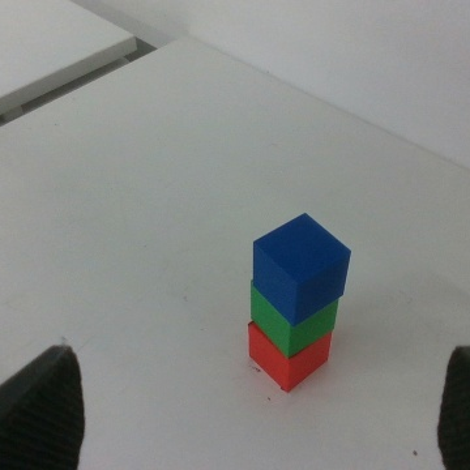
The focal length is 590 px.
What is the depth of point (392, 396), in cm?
49.6
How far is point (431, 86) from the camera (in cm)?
68.5
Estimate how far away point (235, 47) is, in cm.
87.8
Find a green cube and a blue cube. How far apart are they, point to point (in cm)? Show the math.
Green cube: at (289, 337), depth ~ 44.5 cm
Blue cube: at (300, 256), depth ~ 41.6 cm
Difference across the image ~ 6.2 cm
Depth difference = 44.5 - 41.6 = 2.9 cm
Distance = sqrt(difference across the image**2 + depth difference**2) = sqrt(6.2**2 + 2.9**2) = 6.8 cm
